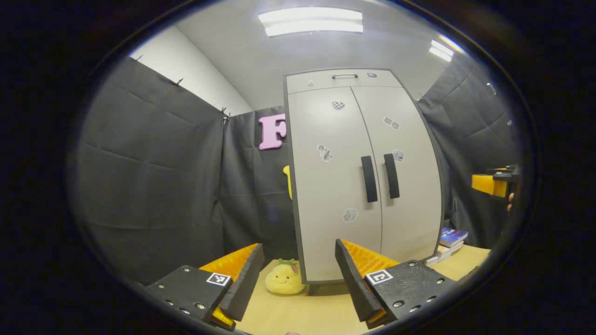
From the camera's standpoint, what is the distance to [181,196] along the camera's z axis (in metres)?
0.703

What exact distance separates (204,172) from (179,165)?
0.234 metres

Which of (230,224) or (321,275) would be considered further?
(230,224)

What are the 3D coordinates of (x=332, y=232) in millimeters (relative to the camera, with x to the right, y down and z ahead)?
(107, 223, 419)

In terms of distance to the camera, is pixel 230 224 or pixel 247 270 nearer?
pixel 247 270

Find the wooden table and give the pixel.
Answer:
(316, 311)

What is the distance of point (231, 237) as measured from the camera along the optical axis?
101.5 centimetres

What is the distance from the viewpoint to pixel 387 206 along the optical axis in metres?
0.392

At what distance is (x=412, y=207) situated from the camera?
36.4 centimetres

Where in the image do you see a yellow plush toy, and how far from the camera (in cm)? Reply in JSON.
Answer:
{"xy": [285, 277], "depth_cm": 44.5}

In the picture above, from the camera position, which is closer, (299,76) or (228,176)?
(299,76)

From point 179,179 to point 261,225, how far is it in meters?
0.703

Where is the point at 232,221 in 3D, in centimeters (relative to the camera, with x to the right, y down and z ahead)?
(-52.2, 47.4, 104.6)

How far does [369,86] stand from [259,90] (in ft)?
8.023

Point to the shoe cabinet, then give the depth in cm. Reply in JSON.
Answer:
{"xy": [358, 177], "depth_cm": 43.6}

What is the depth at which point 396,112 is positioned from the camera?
1.454 ft

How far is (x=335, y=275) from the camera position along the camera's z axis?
378 mm

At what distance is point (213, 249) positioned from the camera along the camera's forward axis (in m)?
0.810

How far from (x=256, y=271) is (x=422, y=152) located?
0.581m

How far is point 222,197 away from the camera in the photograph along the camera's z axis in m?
1.083
